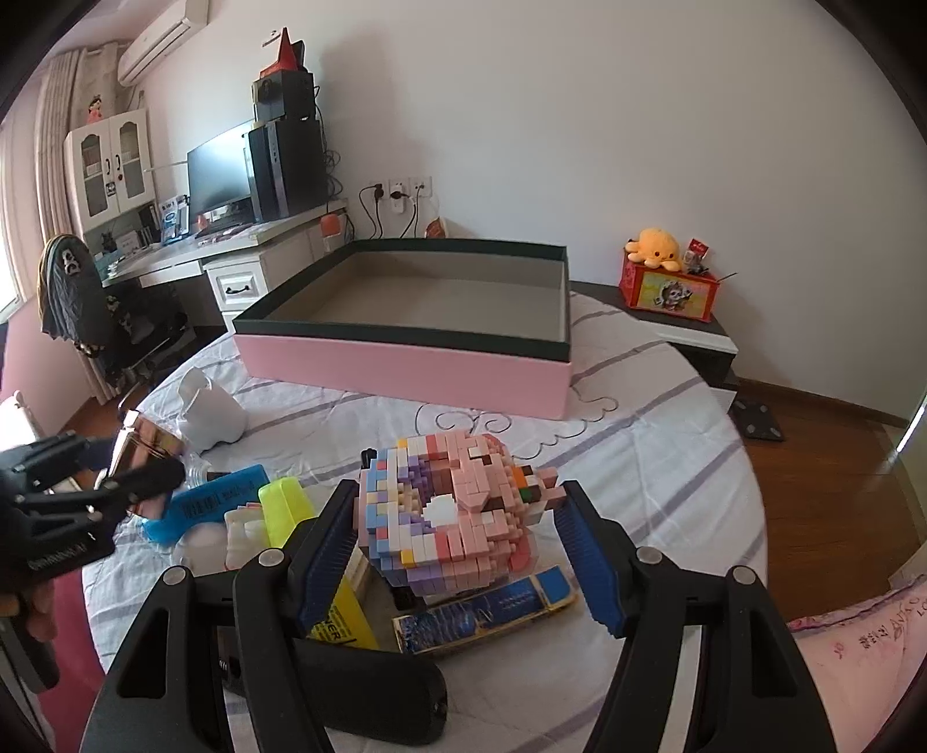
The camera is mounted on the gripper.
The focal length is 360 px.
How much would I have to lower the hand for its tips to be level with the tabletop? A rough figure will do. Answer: about 2 in
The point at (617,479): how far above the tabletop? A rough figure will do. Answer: about 0 in
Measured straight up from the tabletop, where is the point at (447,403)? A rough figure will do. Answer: about 0 in
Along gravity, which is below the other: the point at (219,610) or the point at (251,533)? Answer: the point at (251,533)
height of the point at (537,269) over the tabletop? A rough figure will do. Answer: about 1 in
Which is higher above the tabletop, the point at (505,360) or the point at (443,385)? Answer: the point at (505,360)
